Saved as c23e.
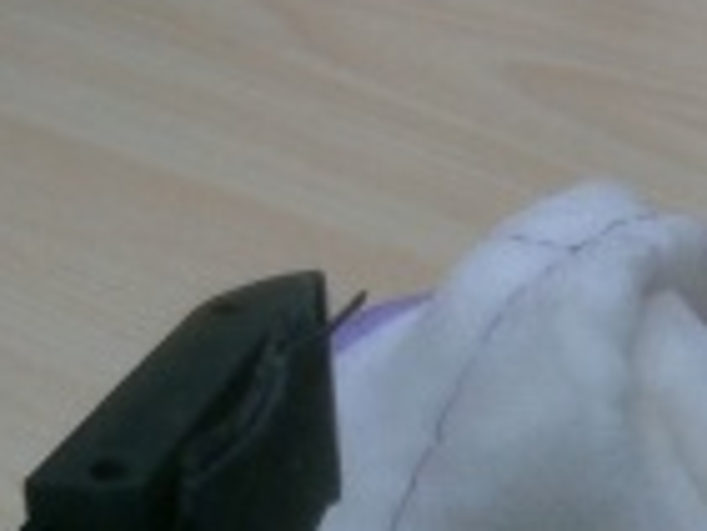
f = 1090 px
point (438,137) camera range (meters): 0.26
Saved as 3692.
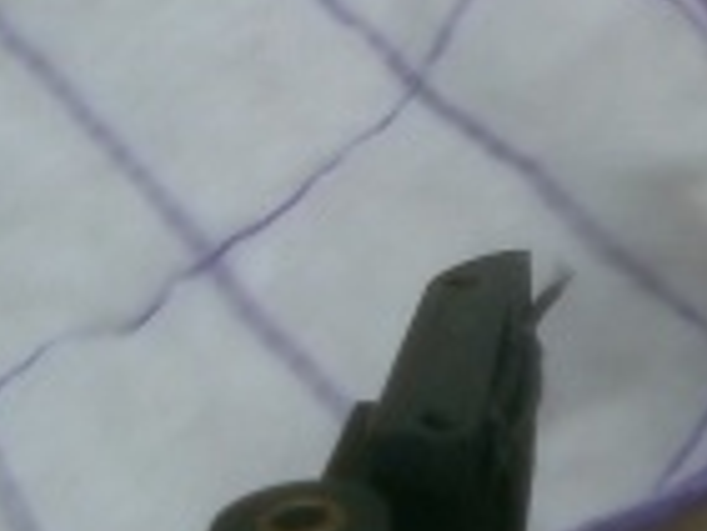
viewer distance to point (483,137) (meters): 0.17
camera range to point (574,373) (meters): 0.15
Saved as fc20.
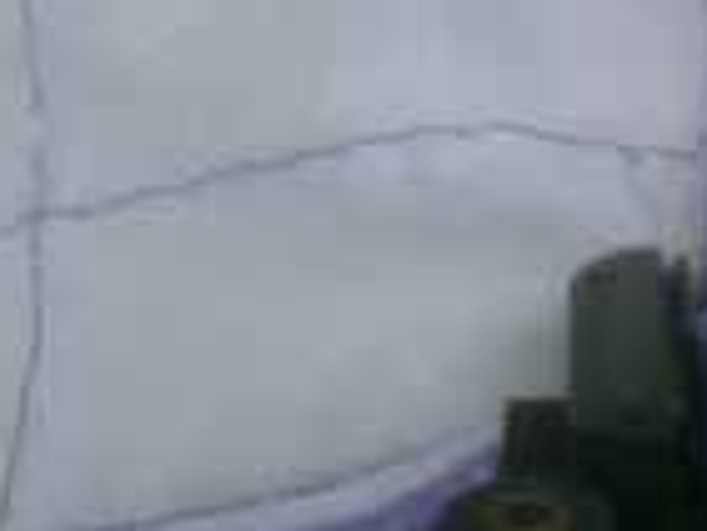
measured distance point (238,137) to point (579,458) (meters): 0.06
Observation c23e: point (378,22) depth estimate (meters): 0.29
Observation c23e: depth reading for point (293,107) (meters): 0.27
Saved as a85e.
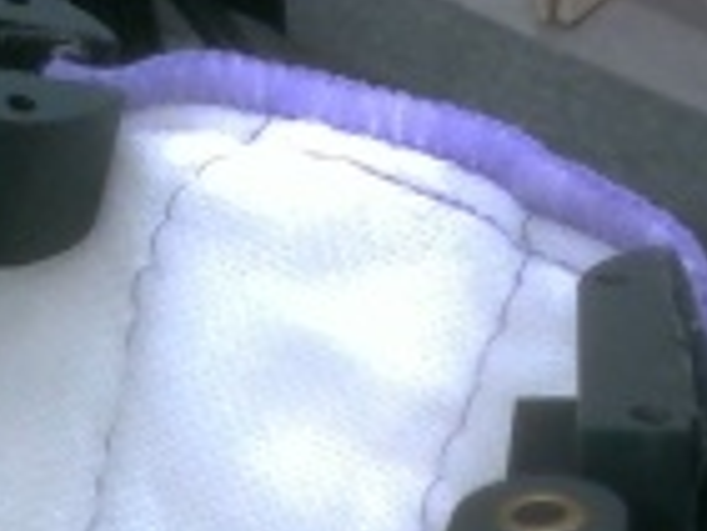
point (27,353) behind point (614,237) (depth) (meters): 0.04
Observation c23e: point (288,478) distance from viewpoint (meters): 0.09
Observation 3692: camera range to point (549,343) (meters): 0.15
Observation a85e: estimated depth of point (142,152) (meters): 0.14
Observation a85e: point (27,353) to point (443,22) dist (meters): 1.66
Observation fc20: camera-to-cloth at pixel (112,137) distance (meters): 0.13
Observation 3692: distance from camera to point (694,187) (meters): 0.15
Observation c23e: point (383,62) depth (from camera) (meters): 0.28
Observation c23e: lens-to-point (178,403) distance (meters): 0.08
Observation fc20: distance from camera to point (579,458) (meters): 0.07
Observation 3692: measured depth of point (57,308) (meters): 0.18
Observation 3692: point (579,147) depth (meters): 0.16
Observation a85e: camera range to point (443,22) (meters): 1.75
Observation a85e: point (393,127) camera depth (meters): 0.13
